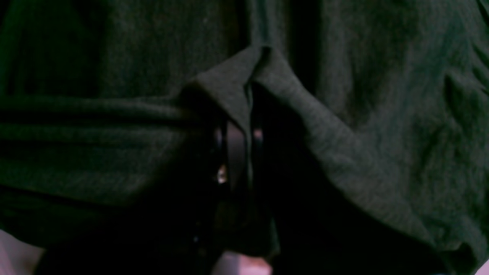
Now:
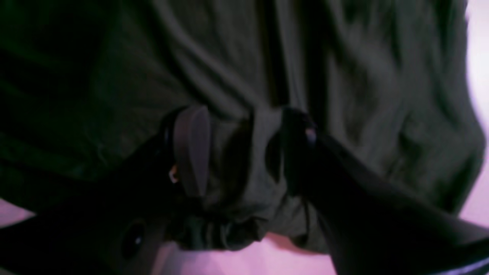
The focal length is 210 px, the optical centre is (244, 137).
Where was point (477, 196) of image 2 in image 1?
out of view
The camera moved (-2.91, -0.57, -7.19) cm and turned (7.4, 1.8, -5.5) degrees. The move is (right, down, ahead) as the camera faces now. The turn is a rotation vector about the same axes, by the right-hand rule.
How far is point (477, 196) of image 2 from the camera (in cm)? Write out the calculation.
In image 1: out of view, so can't triangulate
Depth ≈ 17.8 cm
